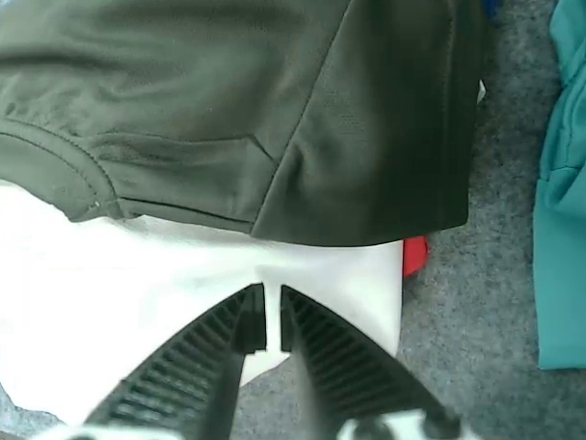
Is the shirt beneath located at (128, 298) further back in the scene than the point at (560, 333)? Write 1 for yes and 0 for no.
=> 0
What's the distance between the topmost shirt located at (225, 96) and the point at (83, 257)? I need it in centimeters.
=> 8.1 cm
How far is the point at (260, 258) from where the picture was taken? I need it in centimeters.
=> 16.8 cm
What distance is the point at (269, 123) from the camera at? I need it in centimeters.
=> 16.8 cm
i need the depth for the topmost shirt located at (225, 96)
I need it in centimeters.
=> 16.4 cm
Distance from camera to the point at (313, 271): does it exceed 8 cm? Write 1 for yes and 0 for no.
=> 1
